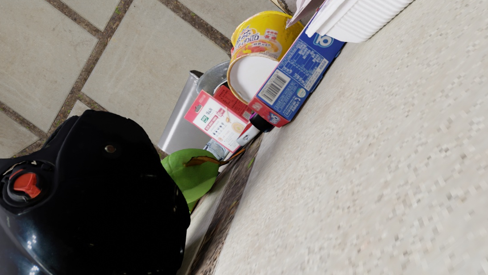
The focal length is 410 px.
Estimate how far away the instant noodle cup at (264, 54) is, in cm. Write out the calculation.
Endpoints: (289, 15), (232, 93)
Real size ≈ 15.8 cm
Apparent size = sqrt((289 - 232)^2 + (93 - 15)^2) = 97 px
Distance = focal length * real size / apparent size = 410 * 15.8 / 97 = 66.8 cm
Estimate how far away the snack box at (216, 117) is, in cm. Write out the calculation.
Endpoints: (188, 110), (240, 145)
Real size ≈ 12.5 cm
Apparent size = sqrt((240 - 188)^2 + (145 - 110)^2) = 63 px
Distance = focal length * real size / apparent size = 410 * 12.5 / 63 = 81.3 cm
